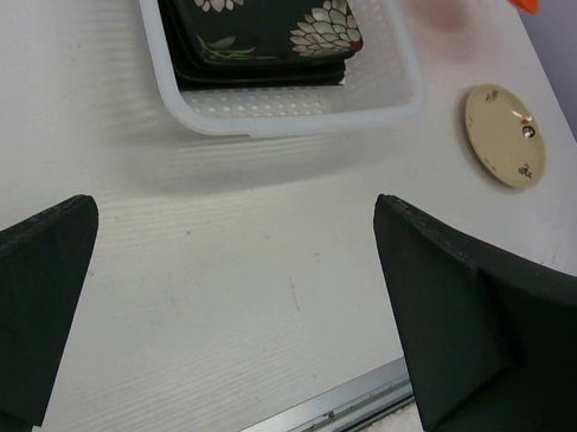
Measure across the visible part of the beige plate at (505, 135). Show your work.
Physical size ≈ 15.1 cm
Edge pixels: (472, 90), (537, 182)
Size in pixels = √((537 - 472)² + (182 - 90)²) = 113 px
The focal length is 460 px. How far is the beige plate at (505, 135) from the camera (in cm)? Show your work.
Distance = focal length · physical size / size in pixels = 460 · 15.1 / 113 = 61.5 cm
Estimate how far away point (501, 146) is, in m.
0.617
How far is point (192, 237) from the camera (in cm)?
39.8
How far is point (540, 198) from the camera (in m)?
0.626
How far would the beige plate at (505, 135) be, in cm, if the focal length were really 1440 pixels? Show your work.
Distance = focal length · physical size / size in pixels = 1440 · 15.1 / 113 = 192.4 cm
